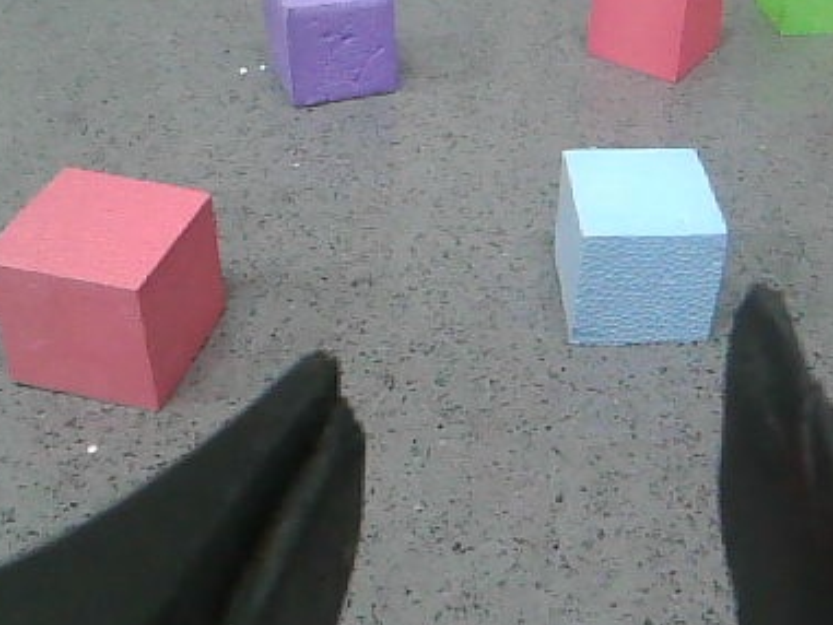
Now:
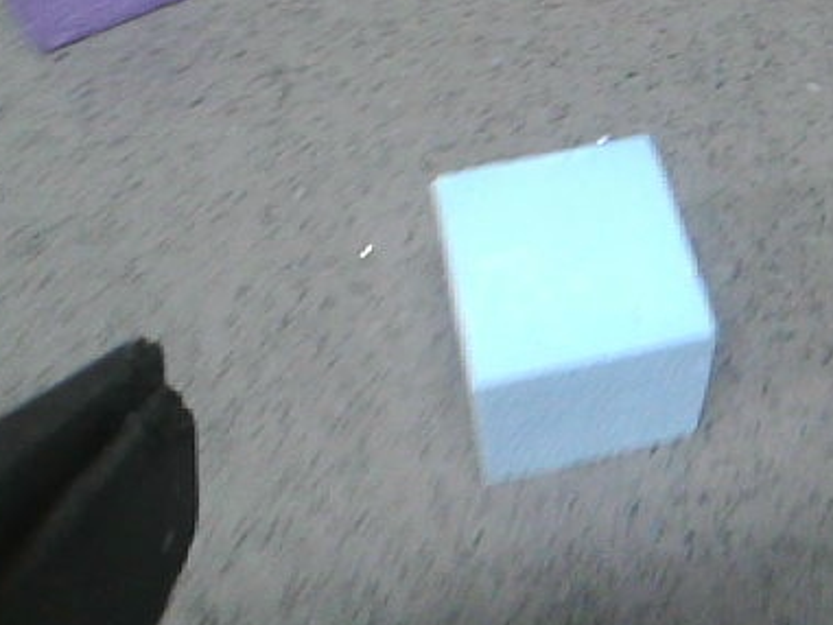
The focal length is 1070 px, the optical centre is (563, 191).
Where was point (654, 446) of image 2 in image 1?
[681, 342]
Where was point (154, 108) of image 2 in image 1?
[367, 142]
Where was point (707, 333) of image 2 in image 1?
[724, 231]
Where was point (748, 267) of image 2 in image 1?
[750, 269]
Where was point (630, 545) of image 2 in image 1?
[660, 387]
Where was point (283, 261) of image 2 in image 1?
[446, 225]
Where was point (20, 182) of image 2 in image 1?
[280, 166]
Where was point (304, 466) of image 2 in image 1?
[453, 323]
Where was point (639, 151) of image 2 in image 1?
[690, 154]
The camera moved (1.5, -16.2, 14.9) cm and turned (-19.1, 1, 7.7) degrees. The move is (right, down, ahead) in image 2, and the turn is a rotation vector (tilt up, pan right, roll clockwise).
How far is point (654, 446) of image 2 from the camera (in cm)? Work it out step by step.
Same point in image 1: (681, 342)
Lens distortion: small
Corrected for the turn = (681, 342) rotated by (19.1, -1, -7.7) degrees = (658, -33)
Disparity in y = -33 − 446 = -479 px
Pixels from centre = -33 − 191 = -224 px
Depth = (focal length × move down − pixels from centre × move ahead) / disparity = (1070 × (-16.2) − (-224) × 14.9) / (-479) = (-17334 − (-3337.6)) / (-479) = -13996.4 / (-479) = 29.2 cm
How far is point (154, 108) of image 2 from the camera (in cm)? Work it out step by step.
Same point in image 1: (367, 142)
Lens distortion: small
Corrected for the turn = (367, 142) rotated by (19.1, -1, -7.7) degrees = (302, -204)
Disparity in y = -204 − 108 = -312 px
Pixels from centre = -204 − 191 = -395 px
Depth = (focal length × move down − pixels from centre × move ahead) / disparity = (1070 × (-16.2) − (-395) × 14.9) / (-312) = (-17334 − (-5885.5)) / (-312) = -11448.5 / (-312) = 36.7 cm
